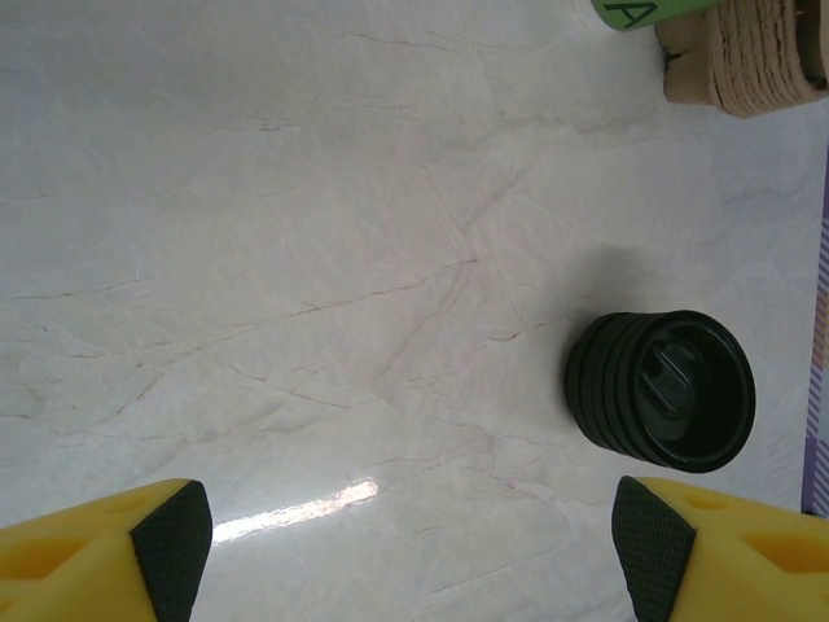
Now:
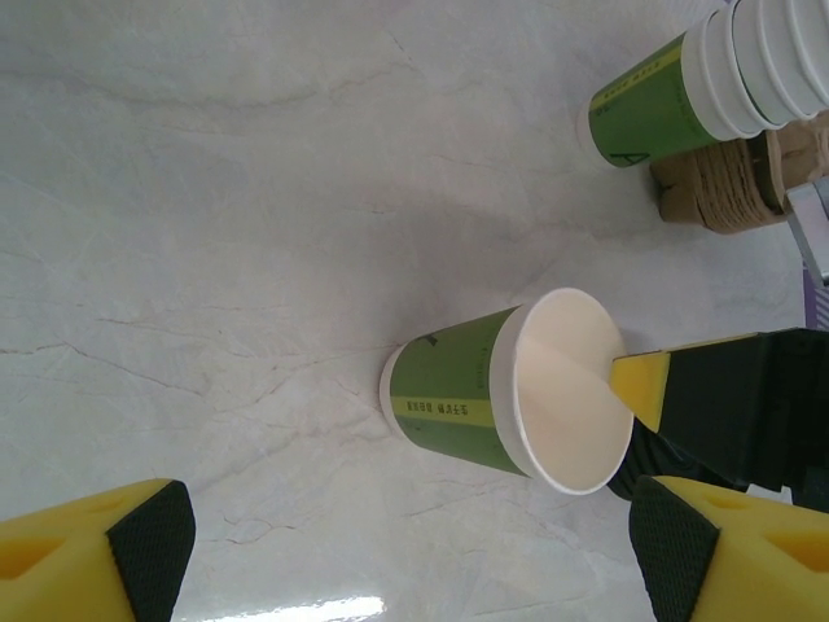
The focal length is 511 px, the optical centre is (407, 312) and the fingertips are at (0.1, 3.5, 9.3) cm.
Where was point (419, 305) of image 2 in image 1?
[342, 251]
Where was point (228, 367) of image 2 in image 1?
[67, 375]
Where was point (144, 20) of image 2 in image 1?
out of view
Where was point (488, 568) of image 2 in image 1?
[447, 542]
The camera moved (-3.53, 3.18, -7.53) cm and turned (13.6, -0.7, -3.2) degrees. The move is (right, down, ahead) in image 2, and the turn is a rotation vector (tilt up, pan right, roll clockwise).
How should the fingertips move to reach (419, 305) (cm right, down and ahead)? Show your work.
Same point in image 1: (342, 251)
Lens distortion: small
With the camera's turn undone = (342, 251) rotated by (-13.6, 0.7, 3.2) degrees = (349, 369)
Shift in x = 349 − 419 = -70 px
Pixels from centre = 349 − 407 = -58 px
Depth = (focal length × move right − pixels from centre × move ahead) ÷ shift = (511 × (-3.53) − (-58) × (-7.53)) ÷ (-70) = (-1803.83 − 436.74) ÷ (-70) = -2240.57 ÷ (-70) = 32.0 cm
Right of the camera = (x − centre x) × depth ÷ focal length = (419 − 407) × 32.0 ÷ 511 = 0.8 cm
Down from the camera = (y − centre y) × depth ÷ focal length = (305 − 312) × 32.0 ÷ 511 = -0.4 cm
From the fingertips = (right, down, depth) − fingertips = (0.8, -0.4, 32.0) − (0.1, 3.5, 9.3) = (0.7, -3.9, 22.7) cm
Between the fingers? no
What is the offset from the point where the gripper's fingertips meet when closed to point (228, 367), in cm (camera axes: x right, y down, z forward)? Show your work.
Same point in image 1: (67, 375)
Lens distortion: small
With the camera's turn undone = (67, 375) rotated by (-13.6, 0.7, 3.2) degrees = (51, 483)
Shift in x = 51 − 228 = -177 px
Pixels from centre = 51 − 407 = -356 px
Depth = (focal length × move right − pixels from centre × move ahead) ÷ shift = (511 × (-3.53) − (-356) × (-7.53)) ÷ (-177) = (-1803.83 − 2680.68) ÷ (-177) = -4484.51 ÷ (-177) = 25.3 cm
Right of the camera = (x − centre x) × depth ÷ focal length = (228 − 407) × 25.3 ÷ 511 = -8.9 cm
Down from the camera = (y − centre y) × depth ÷ focal length = (367 − 312) × 25.3 ÷ 511 = 2.7 cm
From the fingertips = (right, down, depth) − fingertips = (-8.9, 2.7, 25.3) − (0.1, 3.5, 9.3) = (-9.0, -0.8, 16.0) cm
Between the fingers? no
